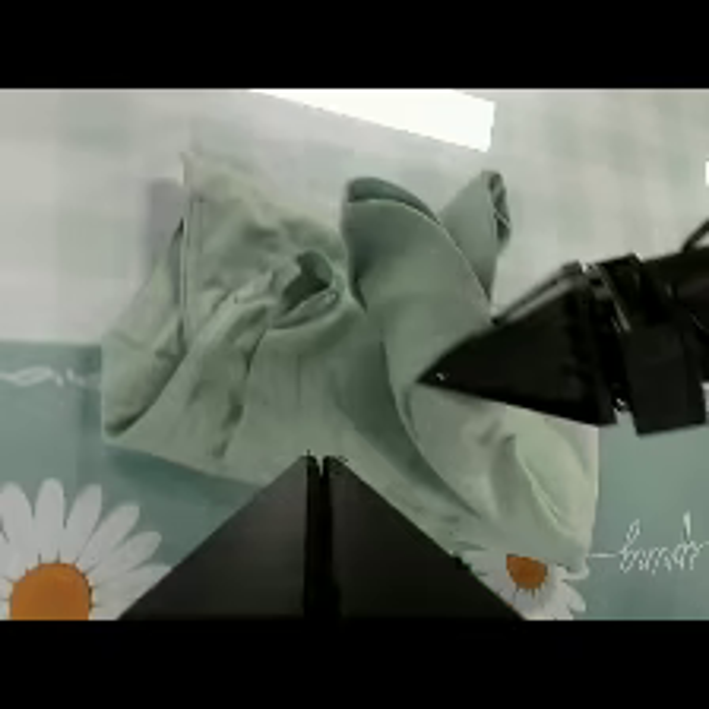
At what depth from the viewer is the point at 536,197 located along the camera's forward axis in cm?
61.3

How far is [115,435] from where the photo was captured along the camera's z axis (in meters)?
0.395

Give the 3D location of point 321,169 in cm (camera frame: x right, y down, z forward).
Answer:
(-0.6, -13.2, 50.8)

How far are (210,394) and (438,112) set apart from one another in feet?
1.004

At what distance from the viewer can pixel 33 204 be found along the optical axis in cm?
40.2

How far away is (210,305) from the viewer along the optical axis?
43.3cm

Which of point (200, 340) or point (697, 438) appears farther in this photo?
point (697, 438)

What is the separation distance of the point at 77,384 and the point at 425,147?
1.033 ft

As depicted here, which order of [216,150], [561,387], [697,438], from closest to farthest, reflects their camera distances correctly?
[561,387]
[216,150]
[697,438]

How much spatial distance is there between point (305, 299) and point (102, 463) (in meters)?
0.147

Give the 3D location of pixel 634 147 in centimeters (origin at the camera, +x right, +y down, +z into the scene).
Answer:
(28.0, -20.3, 70.1)

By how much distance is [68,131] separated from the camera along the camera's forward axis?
423mm

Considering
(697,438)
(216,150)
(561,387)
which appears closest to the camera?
(561,387)

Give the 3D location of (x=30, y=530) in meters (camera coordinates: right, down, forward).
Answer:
(-0.143, 0.078, 0.362)

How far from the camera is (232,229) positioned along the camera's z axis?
0.451m

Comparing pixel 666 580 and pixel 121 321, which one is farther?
pixel 666 580

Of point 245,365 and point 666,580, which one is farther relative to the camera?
point 666,580

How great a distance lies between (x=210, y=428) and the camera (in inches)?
16.24

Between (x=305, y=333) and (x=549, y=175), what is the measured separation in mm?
316

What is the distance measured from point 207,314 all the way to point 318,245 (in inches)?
3.68

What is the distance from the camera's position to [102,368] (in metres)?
0.400

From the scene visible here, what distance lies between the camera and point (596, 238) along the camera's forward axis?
2.101 ft

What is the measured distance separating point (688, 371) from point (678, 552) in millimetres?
370
